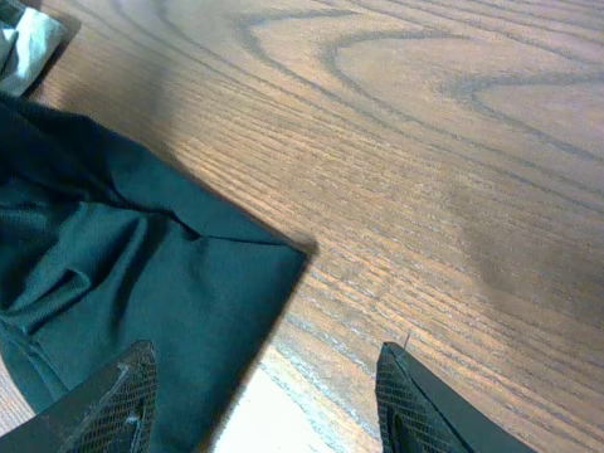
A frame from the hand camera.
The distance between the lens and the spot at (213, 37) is 0.364 meters.
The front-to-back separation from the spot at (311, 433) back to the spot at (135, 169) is 0.080 meters.
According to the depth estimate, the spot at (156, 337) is 0.270 meters from the camera.
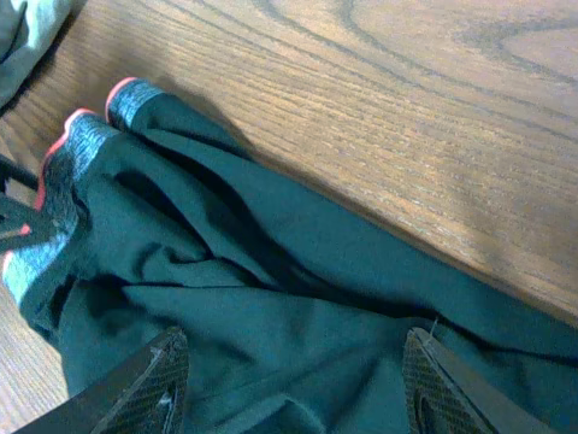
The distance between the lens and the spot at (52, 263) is 0.281 meters.
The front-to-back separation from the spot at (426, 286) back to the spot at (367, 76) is 0.056 meters.
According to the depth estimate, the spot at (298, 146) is 0.269 meters from the camera.
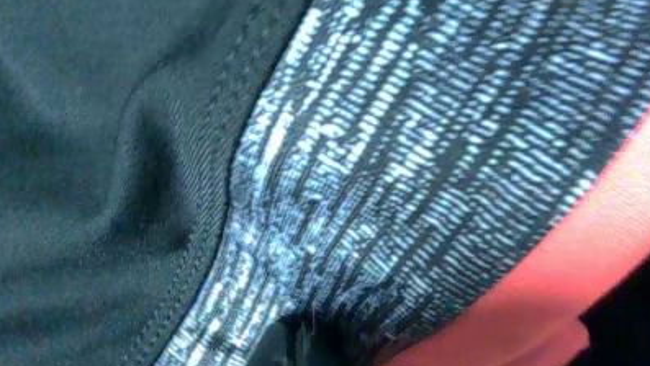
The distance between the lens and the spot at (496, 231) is 0.084 meters.
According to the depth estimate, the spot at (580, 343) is 0.101 meters from the camera.
